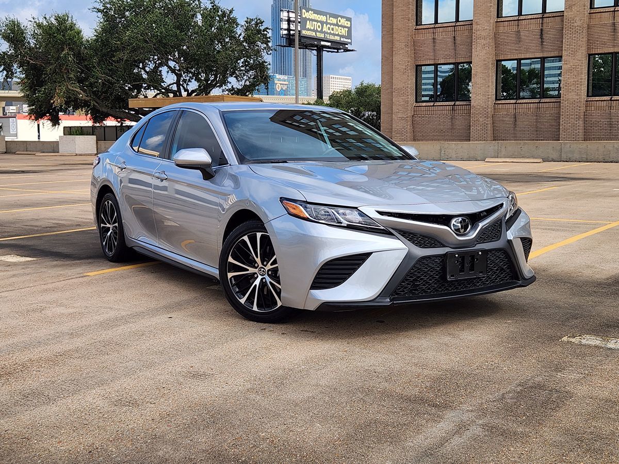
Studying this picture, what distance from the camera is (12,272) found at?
732 cm

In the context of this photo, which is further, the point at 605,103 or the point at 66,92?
the point at 66,92

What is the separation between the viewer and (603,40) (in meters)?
34.1

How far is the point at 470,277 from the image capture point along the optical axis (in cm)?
495

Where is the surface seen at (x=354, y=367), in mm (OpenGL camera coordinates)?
(259, -790, -4336)

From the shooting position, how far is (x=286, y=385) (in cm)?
405

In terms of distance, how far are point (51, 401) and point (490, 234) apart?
297cm

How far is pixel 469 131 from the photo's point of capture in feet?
124

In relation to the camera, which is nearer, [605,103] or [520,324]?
[520,324]

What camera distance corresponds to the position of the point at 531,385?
13.1ft

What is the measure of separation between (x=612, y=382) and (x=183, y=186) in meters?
3.60

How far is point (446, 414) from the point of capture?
361 cm

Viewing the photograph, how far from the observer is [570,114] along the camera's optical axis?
1364 inches

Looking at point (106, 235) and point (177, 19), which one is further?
point (177, 19)

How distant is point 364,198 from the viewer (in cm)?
485

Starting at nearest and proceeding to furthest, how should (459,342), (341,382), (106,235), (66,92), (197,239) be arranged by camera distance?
(341,382) < (459,342) < (197,239) < (106,235) < (66,92)

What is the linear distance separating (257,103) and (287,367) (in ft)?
9.78

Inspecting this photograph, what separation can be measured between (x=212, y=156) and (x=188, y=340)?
5.48ft

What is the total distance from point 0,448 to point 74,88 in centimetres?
4610

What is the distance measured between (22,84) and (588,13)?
36114 mm

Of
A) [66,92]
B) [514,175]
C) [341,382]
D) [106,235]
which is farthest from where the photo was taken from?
[66,92]

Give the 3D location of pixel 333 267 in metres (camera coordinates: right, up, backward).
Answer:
(0.15, -0.23, -4.76)

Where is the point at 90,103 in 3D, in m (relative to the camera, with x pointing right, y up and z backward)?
(-14.23, 8.34, -48.34)
